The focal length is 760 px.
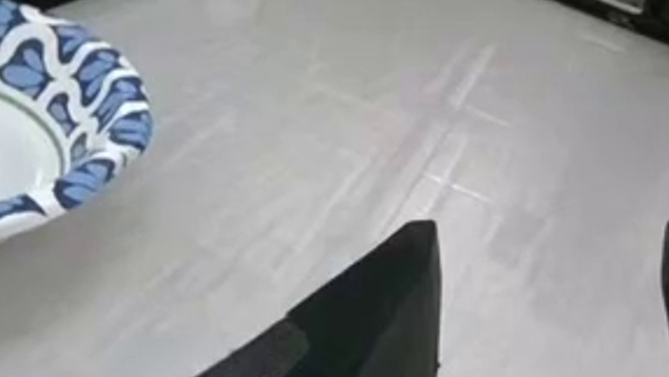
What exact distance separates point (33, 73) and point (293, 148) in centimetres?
12.0

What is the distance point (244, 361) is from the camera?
0.232ft

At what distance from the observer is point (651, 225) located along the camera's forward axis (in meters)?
0.414

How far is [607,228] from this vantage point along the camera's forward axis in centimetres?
39.7

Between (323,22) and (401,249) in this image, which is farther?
(323,22)

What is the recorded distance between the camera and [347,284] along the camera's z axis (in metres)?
0.087

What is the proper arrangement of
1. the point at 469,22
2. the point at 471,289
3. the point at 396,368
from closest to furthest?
the point at 396,368
the point at 471,289
the point at 469,22

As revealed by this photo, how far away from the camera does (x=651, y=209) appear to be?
425 mm

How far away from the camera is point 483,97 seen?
19.60 inches

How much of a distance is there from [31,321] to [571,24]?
1.775 ft

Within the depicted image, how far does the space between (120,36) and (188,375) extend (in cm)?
24.1

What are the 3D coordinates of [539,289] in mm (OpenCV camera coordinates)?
(94, 46, 341)

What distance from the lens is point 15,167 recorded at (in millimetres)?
328

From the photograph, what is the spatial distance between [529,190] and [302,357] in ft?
1.177

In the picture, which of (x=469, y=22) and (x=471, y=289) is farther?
(x=469, y=22)

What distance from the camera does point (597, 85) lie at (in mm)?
565

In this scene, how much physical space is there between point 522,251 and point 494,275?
2.7cm

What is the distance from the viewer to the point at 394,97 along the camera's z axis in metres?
0.467

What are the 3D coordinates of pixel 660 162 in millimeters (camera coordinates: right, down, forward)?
(219, -16, 480)

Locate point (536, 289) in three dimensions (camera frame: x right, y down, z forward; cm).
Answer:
(9.3, 4.6, 34.1)

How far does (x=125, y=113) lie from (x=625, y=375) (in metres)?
0.233

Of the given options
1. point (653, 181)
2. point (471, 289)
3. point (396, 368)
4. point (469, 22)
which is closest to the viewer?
point (396, 368)

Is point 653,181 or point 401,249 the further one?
point 653,181
